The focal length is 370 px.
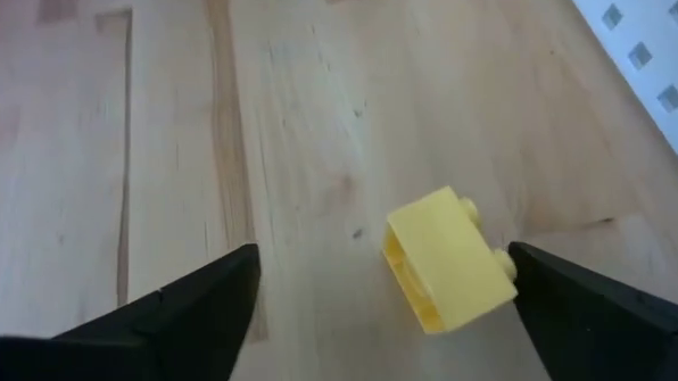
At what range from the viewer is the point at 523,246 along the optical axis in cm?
10.0

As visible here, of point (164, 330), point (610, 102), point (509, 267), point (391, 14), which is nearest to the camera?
point (164, 330)

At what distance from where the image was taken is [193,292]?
2.91 inches

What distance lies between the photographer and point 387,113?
14.3cm

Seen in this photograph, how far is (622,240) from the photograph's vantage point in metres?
0.118

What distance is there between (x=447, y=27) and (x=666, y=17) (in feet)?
0.246

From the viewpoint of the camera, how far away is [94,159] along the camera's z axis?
0.463 feet

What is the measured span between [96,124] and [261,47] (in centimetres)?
7.3

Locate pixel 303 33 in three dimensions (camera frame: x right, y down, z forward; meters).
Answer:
(-0.015, -0.068, 0.161)

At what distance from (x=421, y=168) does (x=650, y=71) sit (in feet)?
0.298

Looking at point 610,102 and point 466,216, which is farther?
point 610,102

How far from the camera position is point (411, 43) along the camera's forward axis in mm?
156

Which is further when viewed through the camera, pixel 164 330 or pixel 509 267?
pixel 509 267

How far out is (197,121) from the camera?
14.6 cm

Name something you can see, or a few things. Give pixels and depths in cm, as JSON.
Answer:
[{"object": "bare wooden table", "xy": [325, 121], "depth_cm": 14.3}]

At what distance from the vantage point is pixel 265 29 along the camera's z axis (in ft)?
0.534

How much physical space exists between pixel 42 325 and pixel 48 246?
27mm

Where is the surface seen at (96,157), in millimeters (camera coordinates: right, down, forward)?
(-92, -12, 142)
